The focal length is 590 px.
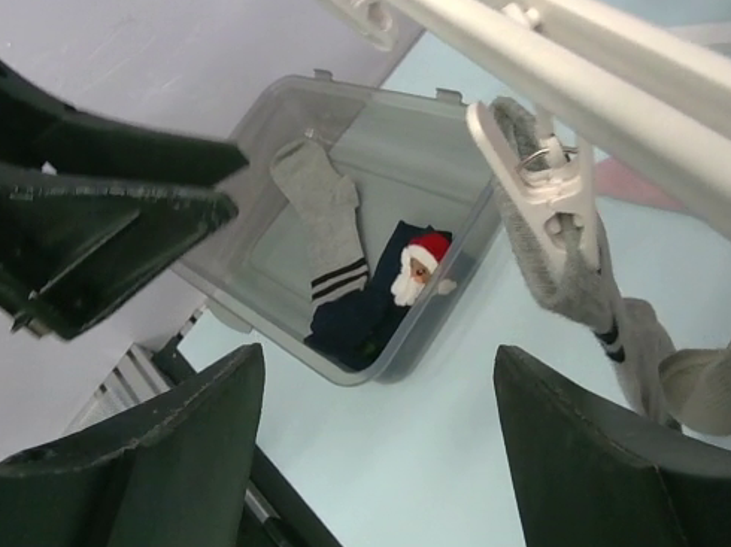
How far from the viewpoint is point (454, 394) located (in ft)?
1.870

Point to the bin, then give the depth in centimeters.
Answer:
[375, 139], 73.6 centimeters

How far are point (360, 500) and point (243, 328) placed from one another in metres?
0.245

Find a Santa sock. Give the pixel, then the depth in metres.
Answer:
[412, 273], 0.590 metres

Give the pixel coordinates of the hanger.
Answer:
[598,72]

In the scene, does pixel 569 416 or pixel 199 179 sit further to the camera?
pixel 199 179

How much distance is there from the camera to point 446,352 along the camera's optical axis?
1.940ft

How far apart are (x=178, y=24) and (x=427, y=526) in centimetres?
63.5

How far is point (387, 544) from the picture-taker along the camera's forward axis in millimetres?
545

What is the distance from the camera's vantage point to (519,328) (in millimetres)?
563

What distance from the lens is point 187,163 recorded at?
29.2 centimetres

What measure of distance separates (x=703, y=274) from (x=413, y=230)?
0.266 metres

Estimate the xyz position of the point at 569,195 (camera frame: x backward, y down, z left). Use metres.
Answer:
(-0.121, -0.016, -0.040)

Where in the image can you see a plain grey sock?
(319, 221)

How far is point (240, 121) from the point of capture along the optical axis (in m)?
0.787

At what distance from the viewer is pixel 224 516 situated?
4.81 inches

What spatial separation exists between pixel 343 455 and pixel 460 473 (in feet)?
0.399

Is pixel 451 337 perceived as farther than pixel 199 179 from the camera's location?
Yes

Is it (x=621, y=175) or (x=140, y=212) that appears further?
(x=621, y=175)

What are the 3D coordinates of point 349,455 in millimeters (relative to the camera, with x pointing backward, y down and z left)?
(-600, 172, 14)

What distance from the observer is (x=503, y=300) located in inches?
22.95
